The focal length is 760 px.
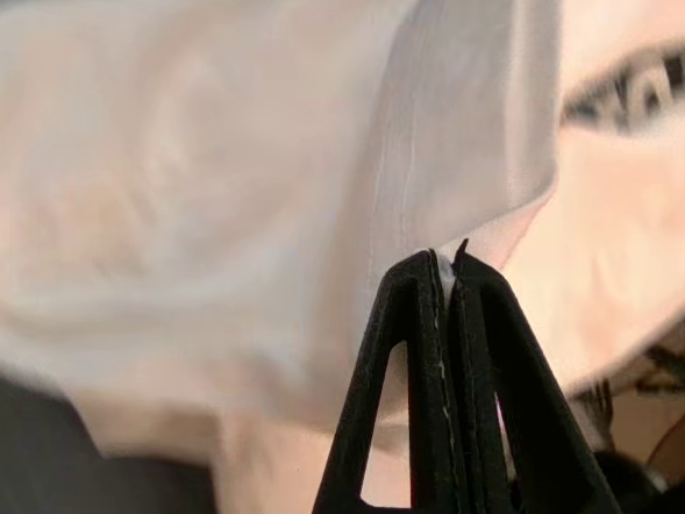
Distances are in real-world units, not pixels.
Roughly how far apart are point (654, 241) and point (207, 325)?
0.631 ft

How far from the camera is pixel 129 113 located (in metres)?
0.185

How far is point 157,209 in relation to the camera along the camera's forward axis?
186 millimetres

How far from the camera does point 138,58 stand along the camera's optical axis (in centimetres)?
18.7

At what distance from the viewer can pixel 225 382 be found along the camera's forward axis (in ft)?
0.589

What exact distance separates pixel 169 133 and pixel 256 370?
0.062 meters

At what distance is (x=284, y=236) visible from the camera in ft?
0.618

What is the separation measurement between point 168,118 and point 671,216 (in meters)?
0.203

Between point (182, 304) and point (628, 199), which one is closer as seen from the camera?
point (182, 304)

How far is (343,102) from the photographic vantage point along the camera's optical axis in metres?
0.202

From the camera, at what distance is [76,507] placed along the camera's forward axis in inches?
8.17

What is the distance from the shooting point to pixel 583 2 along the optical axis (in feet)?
0.726

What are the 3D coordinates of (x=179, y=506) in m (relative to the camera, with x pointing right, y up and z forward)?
(-0.050, -0.077, 0.229)

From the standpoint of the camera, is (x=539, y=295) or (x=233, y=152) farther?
(x=539, y=295)

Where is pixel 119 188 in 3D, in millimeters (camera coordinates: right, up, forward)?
(-53, 16, 183)

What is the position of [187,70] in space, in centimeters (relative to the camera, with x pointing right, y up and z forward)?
(-3.8, 4.6, 19.2)

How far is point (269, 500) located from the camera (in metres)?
0.199

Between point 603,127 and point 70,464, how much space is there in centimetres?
19.7

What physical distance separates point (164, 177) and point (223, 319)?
0.038 metres

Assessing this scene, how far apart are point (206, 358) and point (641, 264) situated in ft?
0.615

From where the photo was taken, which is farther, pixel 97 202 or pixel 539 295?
pixel 539 295
